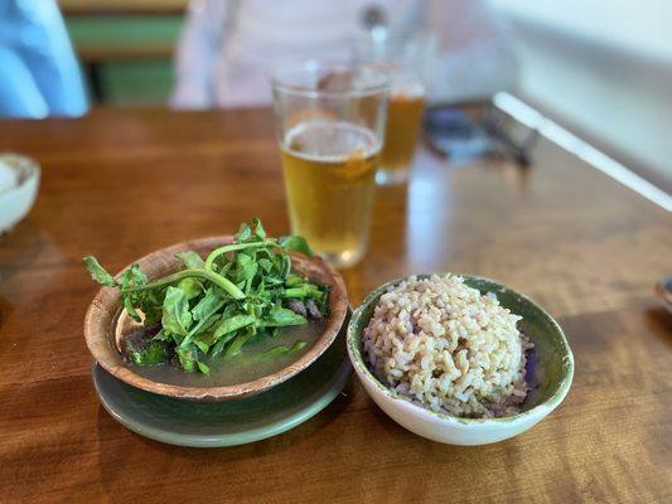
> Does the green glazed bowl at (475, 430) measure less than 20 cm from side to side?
Yes.
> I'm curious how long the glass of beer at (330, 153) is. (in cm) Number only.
14.8
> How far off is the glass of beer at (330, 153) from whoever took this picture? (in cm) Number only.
55.9
